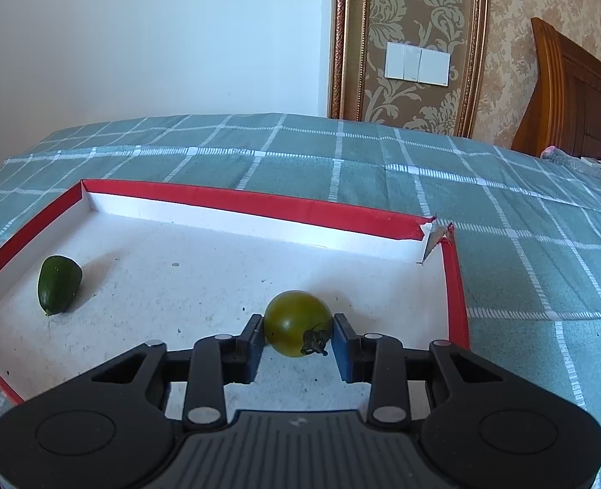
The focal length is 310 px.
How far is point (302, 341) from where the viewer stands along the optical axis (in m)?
0.129

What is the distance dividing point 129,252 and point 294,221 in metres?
0.129

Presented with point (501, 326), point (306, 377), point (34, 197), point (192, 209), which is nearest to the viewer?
point (306, 377)

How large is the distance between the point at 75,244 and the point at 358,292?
23.5 centimetres

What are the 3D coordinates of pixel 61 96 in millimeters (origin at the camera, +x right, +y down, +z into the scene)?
(-649, -406, 606)

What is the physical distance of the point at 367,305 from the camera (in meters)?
0.186

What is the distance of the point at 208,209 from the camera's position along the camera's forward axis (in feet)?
0.765

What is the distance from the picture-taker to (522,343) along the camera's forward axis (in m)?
0.162

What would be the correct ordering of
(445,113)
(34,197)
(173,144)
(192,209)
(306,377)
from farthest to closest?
(445,113)
(173,144)
(34,197)
(192,209)
(306,377)

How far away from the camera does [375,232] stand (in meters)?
0.211

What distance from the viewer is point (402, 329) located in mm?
172

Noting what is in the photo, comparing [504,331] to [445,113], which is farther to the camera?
[445,113]

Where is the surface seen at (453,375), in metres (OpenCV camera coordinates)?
(0.038, 0.032, 0.067)

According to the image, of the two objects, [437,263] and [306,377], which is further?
[437,263]

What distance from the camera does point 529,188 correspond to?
13.38 inches

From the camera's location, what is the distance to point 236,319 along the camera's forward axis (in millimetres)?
176

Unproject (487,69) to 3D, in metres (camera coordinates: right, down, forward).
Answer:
(0.531, -0.497, 0.682)

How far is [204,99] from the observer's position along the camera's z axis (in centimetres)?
70.5

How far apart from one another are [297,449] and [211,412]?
0.020 meters

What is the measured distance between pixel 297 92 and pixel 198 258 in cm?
64.8

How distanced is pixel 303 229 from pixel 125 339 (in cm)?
13.9

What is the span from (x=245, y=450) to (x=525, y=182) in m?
0.466
